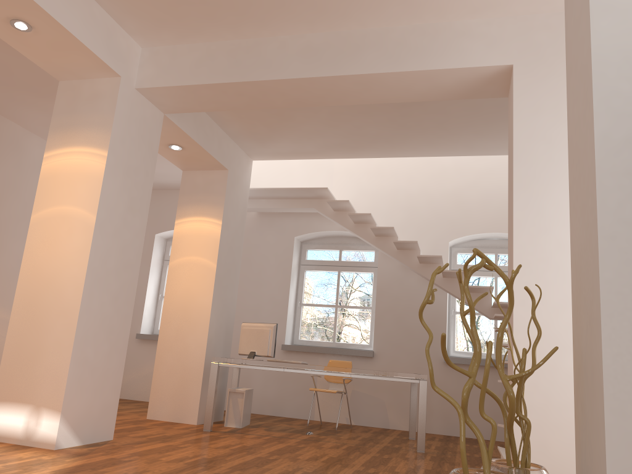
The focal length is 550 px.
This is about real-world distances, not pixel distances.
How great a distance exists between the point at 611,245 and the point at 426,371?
6.46 m

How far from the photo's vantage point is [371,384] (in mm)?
7538

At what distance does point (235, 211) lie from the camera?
6949mm

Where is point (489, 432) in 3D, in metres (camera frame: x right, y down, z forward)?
(2.22, 2.50, 7.02)

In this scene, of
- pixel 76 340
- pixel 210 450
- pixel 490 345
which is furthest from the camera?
pixel 210 450

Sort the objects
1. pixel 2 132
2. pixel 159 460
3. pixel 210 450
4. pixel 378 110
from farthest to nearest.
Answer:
1. pixel 2 132
2. pixel 378 110
3. pixel 210 450
4. pixel 159 460

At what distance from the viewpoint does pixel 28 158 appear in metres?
7.08

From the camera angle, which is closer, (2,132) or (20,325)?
(20,325)

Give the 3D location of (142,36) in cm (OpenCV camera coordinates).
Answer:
(-150, -174, 473)

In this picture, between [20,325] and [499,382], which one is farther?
[499,382]

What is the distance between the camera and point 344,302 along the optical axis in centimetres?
1006

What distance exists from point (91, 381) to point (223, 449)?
1218 millimetres

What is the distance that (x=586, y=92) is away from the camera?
142 centimetres

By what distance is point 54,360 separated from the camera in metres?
4.14

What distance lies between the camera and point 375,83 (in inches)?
173

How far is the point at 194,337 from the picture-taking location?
6313mm

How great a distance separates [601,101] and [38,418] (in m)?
4.22

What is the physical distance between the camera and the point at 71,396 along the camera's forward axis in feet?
13.5

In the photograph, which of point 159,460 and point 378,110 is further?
point 378,110

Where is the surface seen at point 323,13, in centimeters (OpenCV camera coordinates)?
(6, -172, 422)

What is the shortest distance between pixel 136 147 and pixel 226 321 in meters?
2.68

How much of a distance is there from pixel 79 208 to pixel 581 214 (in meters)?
3.97

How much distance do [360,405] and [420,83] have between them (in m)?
4.75
